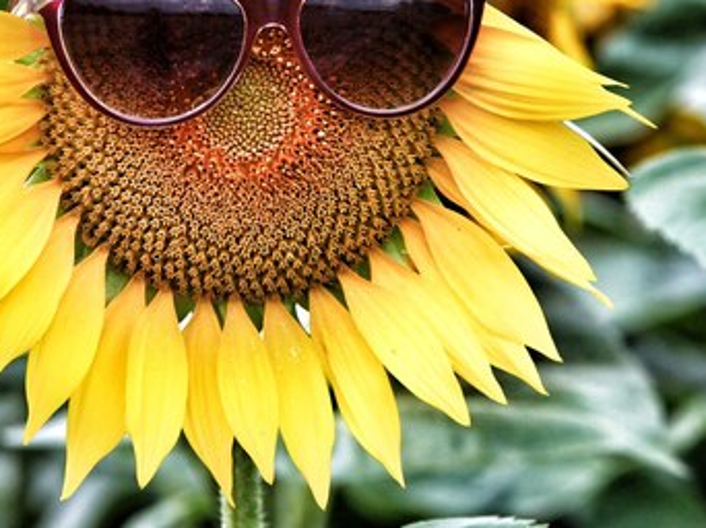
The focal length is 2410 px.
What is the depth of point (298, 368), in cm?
71.9
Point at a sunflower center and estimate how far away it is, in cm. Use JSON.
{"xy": [248, 147], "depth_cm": 72.9}
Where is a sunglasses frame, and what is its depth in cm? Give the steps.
Location: (259, 13)
Opposite edges: (15, 13), (482, 5)
Apparent span = sqrt((482 - 15)^2 + (13 - 5)^2) = 467 px
Actual span: about 13.4 cm
Depth = focal length * actual span / apparent span = 2410 * 13.4 / 467 = 69.2 cm
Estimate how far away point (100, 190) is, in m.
0.720
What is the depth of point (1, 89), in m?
0.703
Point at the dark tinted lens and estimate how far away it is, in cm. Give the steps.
Location: (151, 42)
Opposite edges: (60, 34), (240, 48)
Apparent span = sqrt((240 - 60)^2 + (48 - 34)^2) = 181 px
Actual span: about 5.2 cm
Depth = focal length * actual span / apparent span = 2410 * 5.2 / 181 = 69.2 cm
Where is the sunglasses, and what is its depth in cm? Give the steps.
Location: (221, 21)
Opposite edges: (15, 13), (477, 21)
Apparent span = sqrt((477 - 15)^2 + (21 - 13)^2) = 462 px
Actual span: about 13.4 cm
Depth = focal length * actual span / apparent span = 2410 * 13.4 / 462 = 69.9 cm
